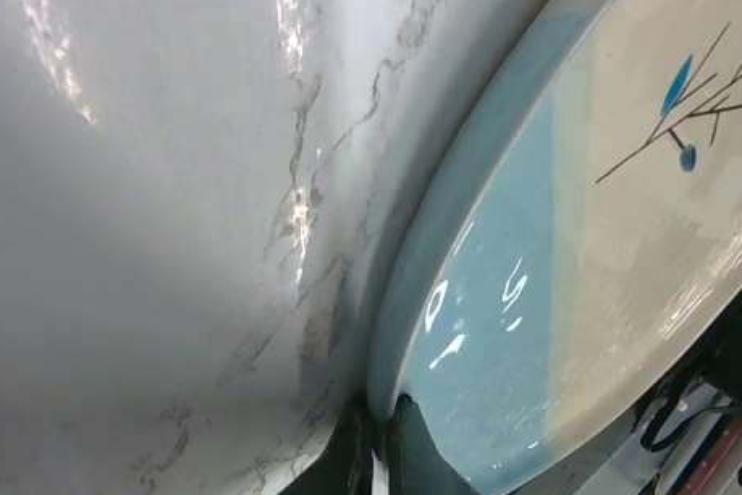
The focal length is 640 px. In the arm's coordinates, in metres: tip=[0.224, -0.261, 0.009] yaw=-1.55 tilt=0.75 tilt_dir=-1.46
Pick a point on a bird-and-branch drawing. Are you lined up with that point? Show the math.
Bird-and-branch drawing: pixel (712, 105)
Spot straight below the gripper: (371, 403)
Gap right in the image ~ 0.110 m
Gap up in the image ~ 0.042 m
Image right, in the arm's axes = (cos(yaw), sin(yaw)) = (cos(-1.55), sin(-1.55)) = (0.021, -1.000)
Image up, in the arm's axes = (-sin(yaw), cos(yaw)) = (1.000, 0.021)
Move = gap right * image right + gap up * image up = 0.110 * (0.021, -1.000) + 0.042 * (1.000, 0.021) = (0.044, -0.109) m
New position = tip + move = (0.224, -0.261) + (0.044, -0.109) = (0.268, -0.370) m
Length of the move = sqrt(0.044**2 + (-0.109)**2) = 0.118 m
Lined up (within 0.02 m)? 0.118 >= 0.02, so no
